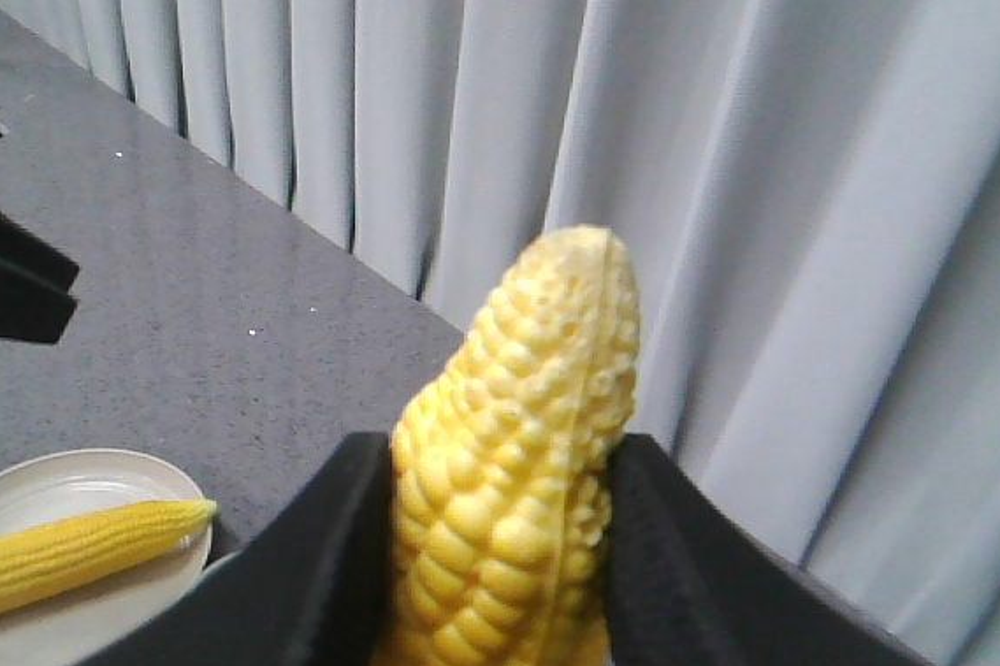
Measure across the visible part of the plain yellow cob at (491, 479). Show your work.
Real size ~ 2.6 cm
Edge pixels: (395, 467), (606, 494)
Size in the image = sqrt((606 - 395)**2 + (494 - 467)**2) = 213 px
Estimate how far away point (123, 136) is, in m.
1.214
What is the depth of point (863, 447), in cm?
63.7
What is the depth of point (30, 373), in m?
0.794
